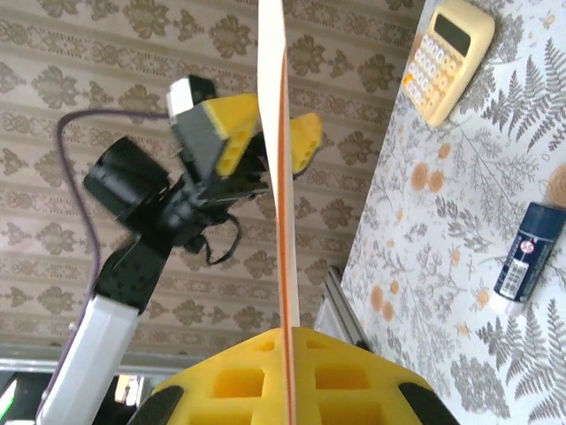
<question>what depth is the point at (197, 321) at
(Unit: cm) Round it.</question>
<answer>78 centimeters</answer>
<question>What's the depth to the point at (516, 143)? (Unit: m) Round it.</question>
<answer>0.33 meters</answer>
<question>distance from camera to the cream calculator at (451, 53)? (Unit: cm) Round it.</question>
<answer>42 centimeters</answer>
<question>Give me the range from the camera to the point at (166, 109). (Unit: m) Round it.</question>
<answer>0.61 meters</answer>
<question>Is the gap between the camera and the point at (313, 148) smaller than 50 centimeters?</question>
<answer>Yep</answer>
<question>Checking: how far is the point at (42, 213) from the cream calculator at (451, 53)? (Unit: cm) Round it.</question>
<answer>73 centimeters</answer>
